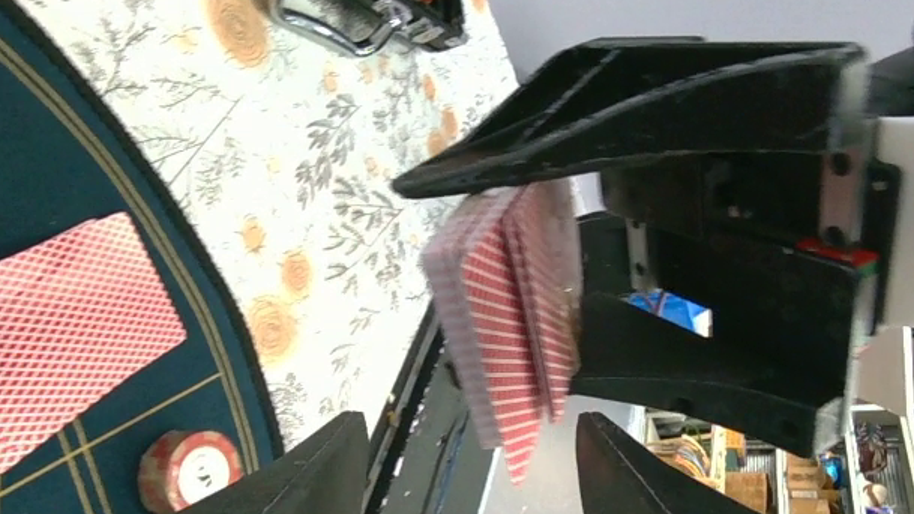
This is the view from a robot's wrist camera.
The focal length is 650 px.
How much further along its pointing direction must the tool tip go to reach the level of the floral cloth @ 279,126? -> 10.1 inches.
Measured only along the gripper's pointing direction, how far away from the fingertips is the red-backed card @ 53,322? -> 3.2 inches.
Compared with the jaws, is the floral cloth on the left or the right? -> Left.
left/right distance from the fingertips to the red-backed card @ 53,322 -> Left: 6.5 inches.
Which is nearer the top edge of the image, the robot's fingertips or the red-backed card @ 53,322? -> The red-backed card @ 53,322.
